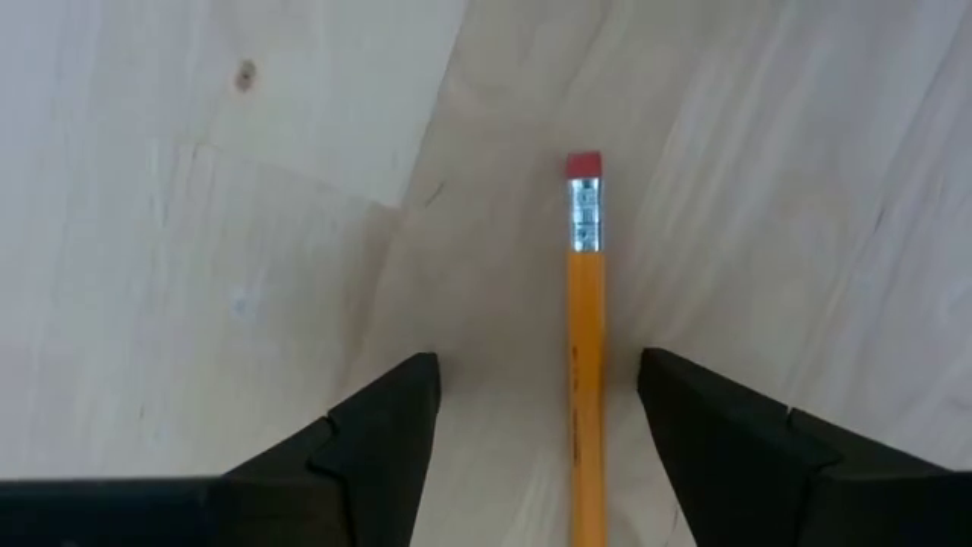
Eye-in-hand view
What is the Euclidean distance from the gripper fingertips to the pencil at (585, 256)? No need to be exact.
approx. 3 cm

